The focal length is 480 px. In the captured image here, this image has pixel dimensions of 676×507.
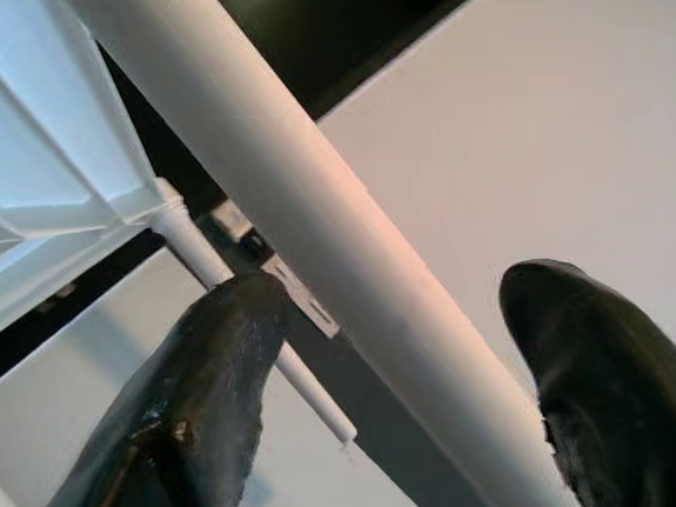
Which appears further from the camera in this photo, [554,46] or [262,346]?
[554,46]

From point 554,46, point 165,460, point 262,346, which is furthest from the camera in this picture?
point 554,46

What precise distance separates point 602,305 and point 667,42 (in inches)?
37.85

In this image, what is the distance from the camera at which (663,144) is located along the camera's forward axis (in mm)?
770

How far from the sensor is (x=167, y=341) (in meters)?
0.073

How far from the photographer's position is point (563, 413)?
7.8cm

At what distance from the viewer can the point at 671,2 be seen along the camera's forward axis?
2.618 feet

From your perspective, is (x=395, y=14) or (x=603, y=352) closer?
(x=603, y=352)

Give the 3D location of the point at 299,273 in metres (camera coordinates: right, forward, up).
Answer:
(-0.010, 0.123, -0.005)

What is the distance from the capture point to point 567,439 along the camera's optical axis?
0.077 meters

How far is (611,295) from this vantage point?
0.239 ft

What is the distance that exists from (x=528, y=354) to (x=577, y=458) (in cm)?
2.3

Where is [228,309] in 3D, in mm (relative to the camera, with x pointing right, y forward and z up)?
(-18, 80, -9)

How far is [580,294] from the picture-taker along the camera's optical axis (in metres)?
0.076

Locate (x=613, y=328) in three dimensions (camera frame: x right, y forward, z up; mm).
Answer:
(40, 68, -11)

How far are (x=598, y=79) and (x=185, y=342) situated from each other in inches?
35.04

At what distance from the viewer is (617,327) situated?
0.221 ft

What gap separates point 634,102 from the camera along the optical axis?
77.2cm

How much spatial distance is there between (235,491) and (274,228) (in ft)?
0.203

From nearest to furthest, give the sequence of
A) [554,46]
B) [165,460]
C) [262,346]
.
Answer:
[165,460], [262,346], [554,46]

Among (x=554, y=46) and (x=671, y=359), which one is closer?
(x=671, y=359)
